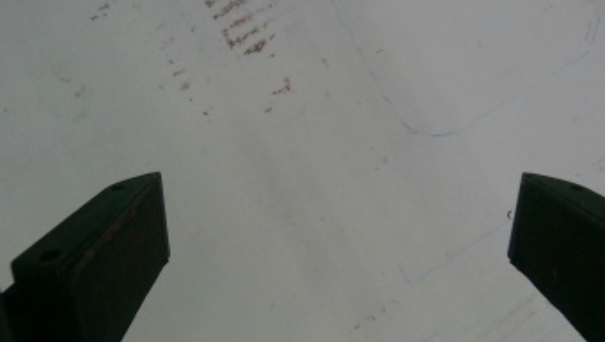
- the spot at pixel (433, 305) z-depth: 26.0 cm.
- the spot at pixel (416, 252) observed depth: 26.1 cm.
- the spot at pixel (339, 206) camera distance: 25.9 cm.
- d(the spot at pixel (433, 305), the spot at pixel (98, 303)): 24.0 cm.
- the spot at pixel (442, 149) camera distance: 26.8 cm.
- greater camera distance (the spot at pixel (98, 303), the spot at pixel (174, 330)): The spot at pixel (174, 330).
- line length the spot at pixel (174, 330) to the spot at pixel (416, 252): 16.6 cm.
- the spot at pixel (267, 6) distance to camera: 26.4 cm.
